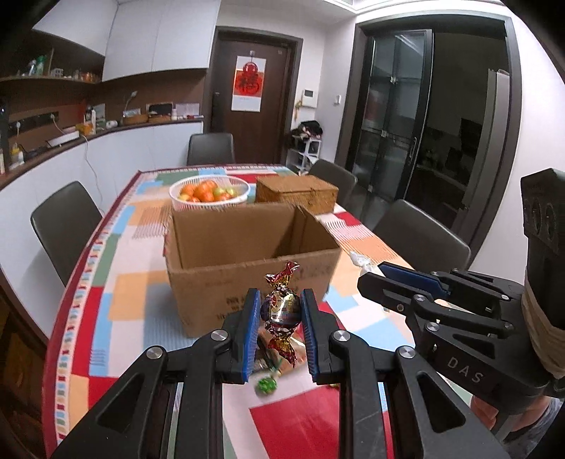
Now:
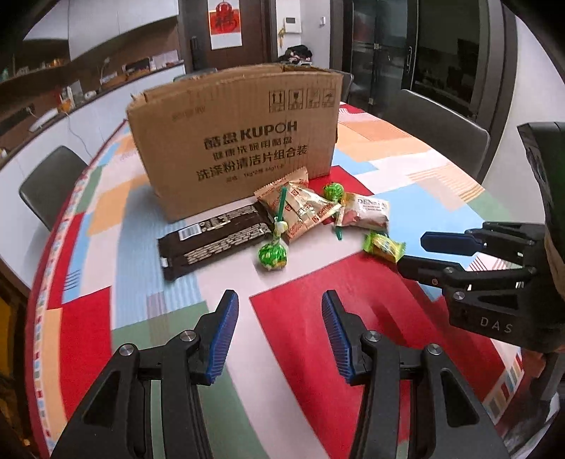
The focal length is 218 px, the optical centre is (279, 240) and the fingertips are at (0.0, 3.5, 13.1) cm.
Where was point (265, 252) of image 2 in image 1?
[262, 384]
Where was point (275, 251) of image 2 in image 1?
[269, 384]
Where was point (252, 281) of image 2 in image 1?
[251, 397]
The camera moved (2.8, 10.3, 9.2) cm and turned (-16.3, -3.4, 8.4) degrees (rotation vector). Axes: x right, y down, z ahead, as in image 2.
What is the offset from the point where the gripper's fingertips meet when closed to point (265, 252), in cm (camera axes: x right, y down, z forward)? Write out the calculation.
Same point in image 1: (262, 384)
Lens distortion: too large to triangulate
Depth ~ 18.8 cm
Right of the camera = (x - centre x) * depth / focal length = (265 - 279) * 18.8 / 218 = -1.2 cm
Down from the camera = (y - centre y) * depth / focal length = (252 - 240) * 18.8 / 218 = 1.0 cm
From the fingertips = (right, down, depth) - fingertips = (-1.2, 1.0, 18.8) - (0.0, 3.5, 13.1) = (-1.2, -2.5, 5.7) cm
If I closed now, would that point be between the fingertips? no
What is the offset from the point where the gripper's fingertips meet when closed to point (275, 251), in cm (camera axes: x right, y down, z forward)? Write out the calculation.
Same point in image 1: (269, 384)
Lens distortion: too large to triangulate
Depth ~ 18.4 cm
Right of the camera = (x - centre x) * depth / focal length = (275 - 279) * 18.4 / 218 = -0.3 cm
Down from the camera = (y - centre y) * depth / focal length = (251 - 240) * 18.4 / 218 = 0.9 cm
From the fingertips = (right, down, depth) - fingertips = (-0.3, 0.9, 18.4) - (0.0, 3.5, 13.1) = (-0.3, -2.6, 5.3) cm
If I closed now, would that point be between the fingertips? no
